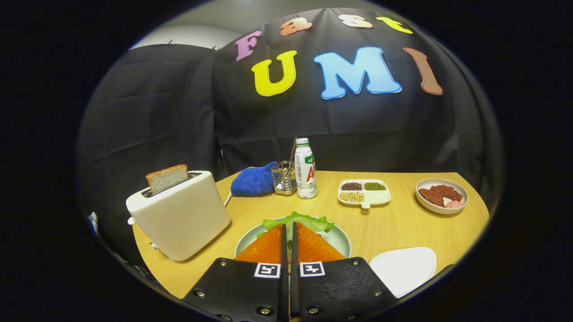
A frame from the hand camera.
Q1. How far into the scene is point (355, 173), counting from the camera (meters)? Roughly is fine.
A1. 0.59

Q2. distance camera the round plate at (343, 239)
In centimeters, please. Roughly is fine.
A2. 22

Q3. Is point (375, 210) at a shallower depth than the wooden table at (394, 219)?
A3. No

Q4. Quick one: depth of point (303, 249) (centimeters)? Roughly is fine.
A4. 9

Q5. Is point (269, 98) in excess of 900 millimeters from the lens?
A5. No

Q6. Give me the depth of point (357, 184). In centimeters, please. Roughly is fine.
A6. 46

